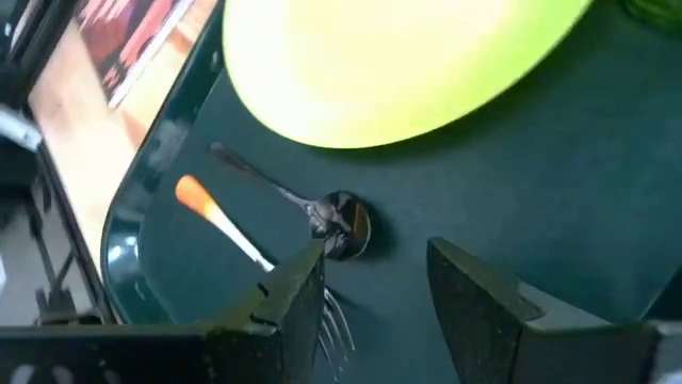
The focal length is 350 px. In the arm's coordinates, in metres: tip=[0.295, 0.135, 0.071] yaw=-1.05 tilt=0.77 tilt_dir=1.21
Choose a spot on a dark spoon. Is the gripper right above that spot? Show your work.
Dark spoon: pixel (321, 214)
Going straight down, the gripper lands at: (451, 256)
Gap right in the picture ~ -0.062 m
Gap up in the picture ~ 0.022 m
Picture right, in the arm's axes = (cos(yaw), sin(yaw)) = (cos(-1.05), sin(-1.05)) = (0.498, -0.867)
Picture up, in the arm's axes = (-sin(yaw), cos(yaw)) = (0.867, 0.498)
Move = gap right * picture right + gap up * picture up = -0.062 * (0.498, -0.867) + 0.022 * (0.867, 0.498) = (-0.012, 0.065) m
New position = tip + move = (0.295, 0.135) + (-0.012, 0.065) = (0.283, 0.200) m
Distance to move = sqrt((-0.012)**2 + 0.065**2) = 0.066 m
Lined up (within 0.02 m)? 0.066 >= 0.02, so no
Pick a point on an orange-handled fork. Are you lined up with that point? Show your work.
Orange-handled fork: pixel (218, 225)
Going straight down, the gripper lands at: (451, 256)
Gap right in the picture ~ -0.169 m
Gap up in the picture ~ 0.024 m
Picture right, in the arm's axes = (cos(yaw), sin(yaw)) = (cos(-1.05), sin(-1.05)) = (0.498, -0.867)
Picture up, in the arm's axes = (-sin(yaw), cos(yaw)) = (0.867, 0.498)
Move = gap right * picture right + gap up * picture up = -0.169 * (0.498, -0.867) + 0.024 * (0.867, 0.498) = (-0.063, 0.158) m
New position = tip + move = (0.295, 0.135) + (-0.063, 0.158) = (0.232, 0.293) m
Distance to move = sqrt((-0.063)**2 + 0.158**2) = 0.170 m
Lined up (within 0.02 m)? 0.170 >= 0.02, so no
